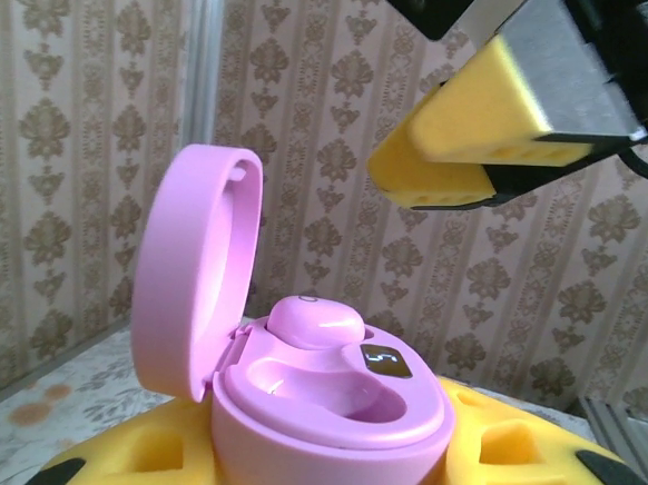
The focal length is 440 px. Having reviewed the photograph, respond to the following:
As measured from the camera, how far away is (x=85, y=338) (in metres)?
0.643

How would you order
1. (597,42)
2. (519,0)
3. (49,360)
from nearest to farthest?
(597,42)
(519,0)
(49,360)

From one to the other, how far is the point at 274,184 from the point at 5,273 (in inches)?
16.28

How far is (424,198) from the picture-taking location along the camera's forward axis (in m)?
0.185

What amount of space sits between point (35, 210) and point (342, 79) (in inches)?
18.47

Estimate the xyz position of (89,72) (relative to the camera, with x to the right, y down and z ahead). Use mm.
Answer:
(-295, -213, 540)

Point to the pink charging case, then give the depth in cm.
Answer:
[333,431], 5.5 cm

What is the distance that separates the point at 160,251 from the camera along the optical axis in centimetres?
5.6

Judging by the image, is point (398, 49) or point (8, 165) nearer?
point (8, 165)

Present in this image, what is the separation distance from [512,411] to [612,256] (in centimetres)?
68.9

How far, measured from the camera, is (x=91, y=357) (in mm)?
581

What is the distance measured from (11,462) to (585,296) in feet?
2.485

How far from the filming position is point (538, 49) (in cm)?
13.5

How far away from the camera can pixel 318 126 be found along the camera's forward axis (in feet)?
2.347

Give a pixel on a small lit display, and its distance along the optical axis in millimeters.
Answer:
[383,364], 80 millimeters

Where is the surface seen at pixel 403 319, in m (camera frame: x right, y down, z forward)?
(0.138, 0.134, 0.752)

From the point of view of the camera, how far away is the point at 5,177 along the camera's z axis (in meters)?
0.467

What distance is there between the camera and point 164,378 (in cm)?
6.3

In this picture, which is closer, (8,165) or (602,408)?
(8,165)
